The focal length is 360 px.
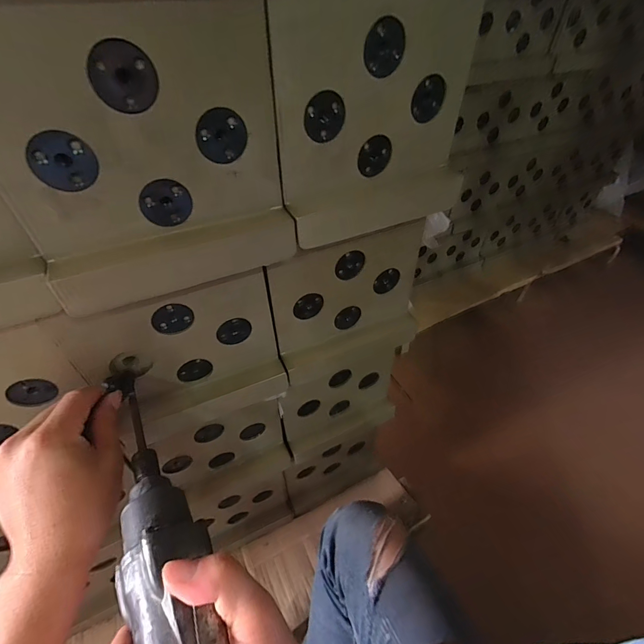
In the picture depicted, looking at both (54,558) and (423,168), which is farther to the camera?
(423,168)

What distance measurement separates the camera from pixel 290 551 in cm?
61.5

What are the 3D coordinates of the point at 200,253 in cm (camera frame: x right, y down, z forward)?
(-10.3, -5.8, 30.2)

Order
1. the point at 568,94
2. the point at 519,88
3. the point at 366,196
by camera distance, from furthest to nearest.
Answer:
the point at 568,94, the point at 519,88, the point at 366,196

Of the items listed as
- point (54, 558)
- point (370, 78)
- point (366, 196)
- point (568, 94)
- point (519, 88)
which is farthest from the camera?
point (568, 94)

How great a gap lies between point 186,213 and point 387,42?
7.88 inches

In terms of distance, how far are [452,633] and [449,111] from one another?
0.606m

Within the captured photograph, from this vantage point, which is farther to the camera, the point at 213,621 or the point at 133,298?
the point at 133,298

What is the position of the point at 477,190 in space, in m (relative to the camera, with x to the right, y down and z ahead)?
(0.459, -0.388, 1.052)

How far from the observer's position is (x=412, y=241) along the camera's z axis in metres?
0.405

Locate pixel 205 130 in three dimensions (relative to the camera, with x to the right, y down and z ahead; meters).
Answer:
(-0.081, -0.134, 0.249)

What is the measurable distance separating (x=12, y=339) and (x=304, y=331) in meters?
0.259

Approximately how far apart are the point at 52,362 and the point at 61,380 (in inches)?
0.91

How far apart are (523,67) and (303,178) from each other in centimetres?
97.9

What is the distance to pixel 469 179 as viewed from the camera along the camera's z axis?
40.24 inches

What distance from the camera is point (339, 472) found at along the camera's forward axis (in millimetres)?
671

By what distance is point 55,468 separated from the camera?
0.242 meters

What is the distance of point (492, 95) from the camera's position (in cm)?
92.6

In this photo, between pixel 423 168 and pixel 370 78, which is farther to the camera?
pixel 423 168

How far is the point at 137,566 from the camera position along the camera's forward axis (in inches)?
8.32

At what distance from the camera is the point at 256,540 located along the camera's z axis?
634mm

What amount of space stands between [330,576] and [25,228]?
0.542m

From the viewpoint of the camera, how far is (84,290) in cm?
26.4
